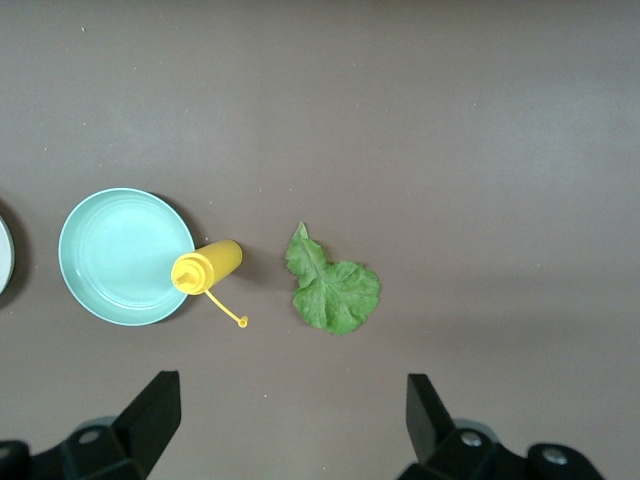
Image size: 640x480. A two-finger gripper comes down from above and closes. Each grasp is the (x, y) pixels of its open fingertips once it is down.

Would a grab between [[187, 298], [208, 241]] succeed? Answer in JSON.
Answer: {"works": true}

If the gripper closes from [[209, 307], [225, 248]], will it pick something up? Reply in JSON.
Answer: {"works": false, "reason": "slips"}

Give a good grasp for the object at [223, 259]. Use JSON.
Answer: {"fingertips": [[181, 246], [216, 299]]}

